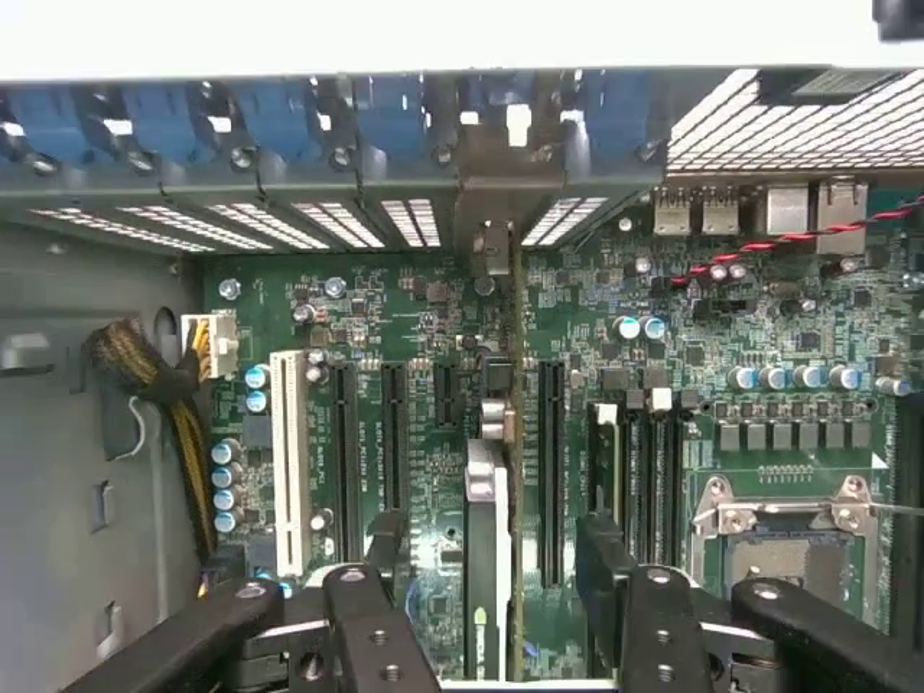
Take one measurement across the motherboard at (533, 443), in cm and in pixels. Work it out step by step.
True size ≈ 27.0 cm
Endpoints: (213, 458), (894, 427)
Apparent size = √((894 - 213)² + (458 - 427)²) = 682 px
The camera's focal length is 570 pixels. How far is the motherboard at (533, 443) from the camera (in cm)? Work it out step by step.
Depth = focal length × true size / apparent size = 570 × 27.0 / 682 = 22.6 cm
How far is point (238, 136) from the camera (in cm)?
10.9
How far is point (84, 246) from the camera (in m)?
0.16
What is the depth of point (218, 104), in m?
0.10
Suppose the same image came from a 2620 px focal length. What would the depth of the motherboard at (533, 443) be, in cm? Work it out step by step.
Depth = focal length × true size / apparent size = 2620 × 27.0 / 682 = 103.7 cm
